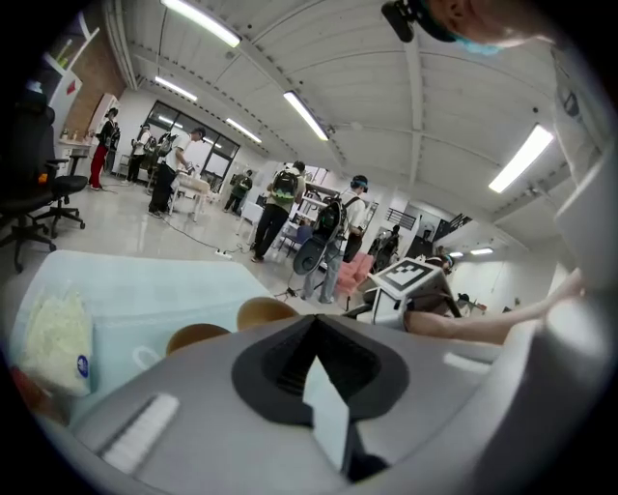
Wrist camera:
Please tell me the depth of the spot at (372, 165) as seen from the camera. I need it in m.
Depth: 3.30 m.

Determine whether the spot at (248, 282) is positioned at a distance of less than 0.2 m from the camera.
no

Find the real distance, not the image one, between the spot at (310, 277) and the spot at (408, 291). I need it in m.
My estimate is 1.74 m.

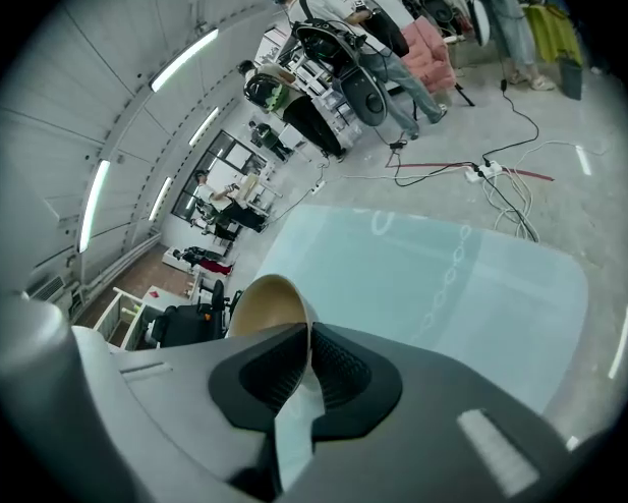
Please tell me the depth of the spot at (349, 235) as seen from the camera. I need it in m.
Depth: 0.28 m.

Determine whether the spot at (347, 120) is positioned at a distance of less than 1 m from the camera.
no

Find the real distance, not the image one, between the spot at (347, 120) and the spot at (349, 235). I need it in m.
My estimate is 3.29 m.

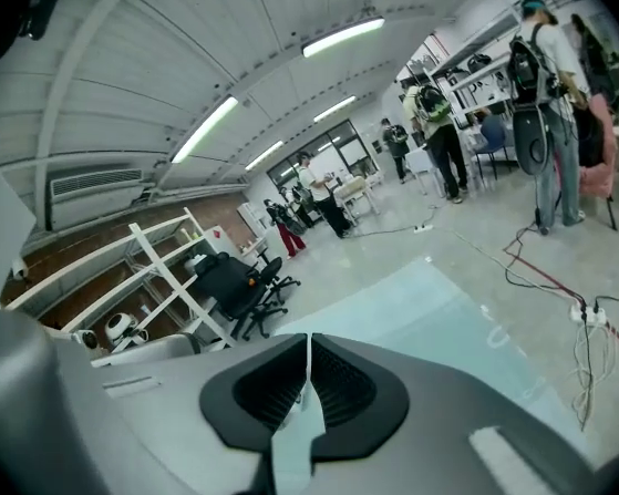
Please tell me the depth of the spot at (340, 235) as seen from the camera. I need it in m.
Depth: 3.22 m.

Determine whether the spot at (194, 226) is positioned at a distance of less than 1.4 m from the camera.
no

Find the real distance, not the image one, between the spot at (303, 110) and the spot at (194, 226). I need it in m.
My estimate is 3.57 m.

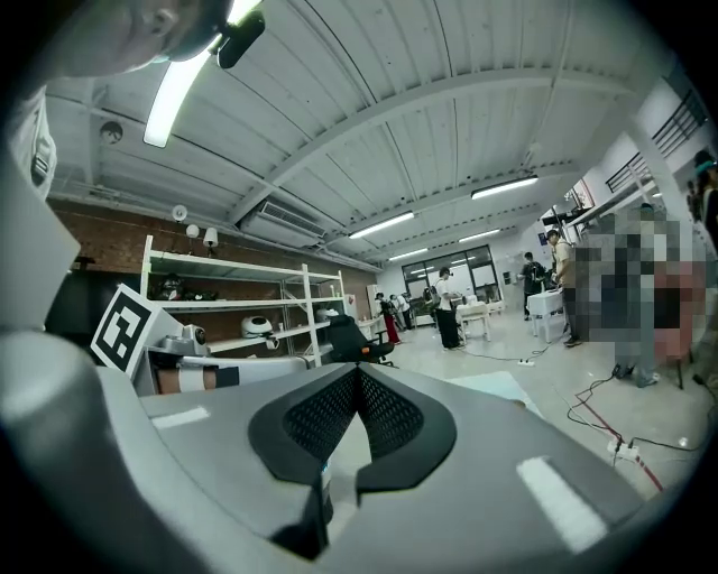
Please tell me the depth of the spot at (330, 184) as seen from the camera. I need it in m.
Depth: 2.19 m.

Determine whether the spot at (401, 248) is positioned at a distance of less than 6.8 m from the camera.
yes

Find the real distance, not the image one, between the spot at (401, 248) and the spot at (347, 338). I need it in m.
My estimate is 3.42 m.

